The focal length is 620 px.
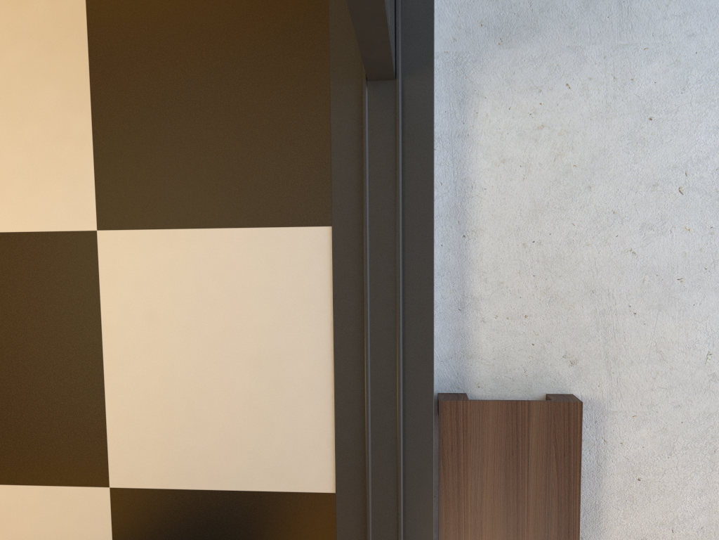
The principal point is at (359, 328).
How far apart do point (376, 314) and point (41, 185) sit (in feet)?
2.97

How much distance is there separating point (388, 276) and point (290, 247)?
251 millimetres

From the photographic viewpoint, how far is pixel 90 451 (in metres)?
1.61

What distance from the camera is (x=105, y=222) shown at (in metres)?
1.55

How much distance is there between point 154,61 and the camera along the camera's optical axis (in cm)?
150

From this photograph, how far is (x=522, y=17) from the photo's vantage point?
154cm

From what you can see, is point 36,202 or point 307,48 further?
point 36,202

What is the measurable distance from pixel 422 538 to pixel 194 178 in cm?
105

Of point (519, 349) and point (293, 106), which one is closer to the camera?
point (293, 106)

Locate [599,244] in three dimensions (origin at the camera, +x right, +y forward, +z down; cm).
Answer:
(61, 157, -21)

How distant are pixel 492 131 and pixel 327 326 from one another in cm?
65

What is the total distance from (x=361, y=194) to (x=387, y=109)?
0.20 m

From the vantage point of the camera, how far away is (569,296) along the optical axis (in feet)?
5.22

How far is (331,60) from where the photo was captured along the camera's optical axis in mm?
1456

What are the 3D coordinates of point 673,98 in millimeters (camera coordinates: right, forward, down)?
(770, 1523, -564)

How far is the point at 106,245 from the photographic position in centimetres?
156

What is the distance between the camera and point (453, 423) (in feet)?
5.07

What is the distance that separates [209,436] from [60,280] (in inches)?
21.6

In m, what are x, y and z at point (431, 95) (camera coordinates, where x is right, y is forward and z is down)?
(0.17, 1.44, -0.54)

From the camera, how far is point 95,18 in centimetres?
151
